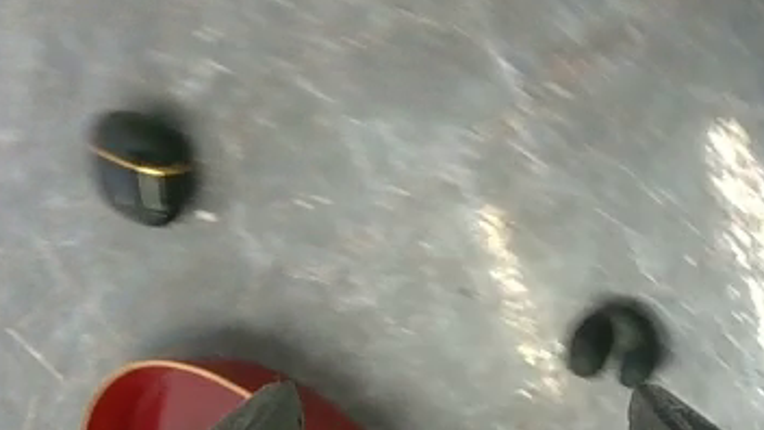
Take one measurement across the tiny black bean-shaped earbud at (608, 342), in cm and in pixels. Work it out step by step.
True size ≈ 2.6 cm
Edges: (569, 342), (665, 342)
Apparent size = 665 - 569 = 96 px
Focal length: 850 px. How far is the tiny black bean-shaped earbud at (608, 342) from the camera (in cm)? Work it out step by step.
Depth = focal length * true size / apparent size = 850 * 2.6 / 96 = 23.0 cm
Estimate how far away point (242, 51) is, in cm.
30.7
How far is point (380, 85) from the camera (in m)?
0.27
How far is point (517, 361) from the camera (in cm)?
27.1
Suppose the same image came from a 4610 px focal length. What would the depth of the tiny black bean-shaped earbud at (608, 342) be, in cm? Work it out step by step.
Depth = focal length * true size / apparent size = 4610 * 2.6 / 96 = 124.9 cm
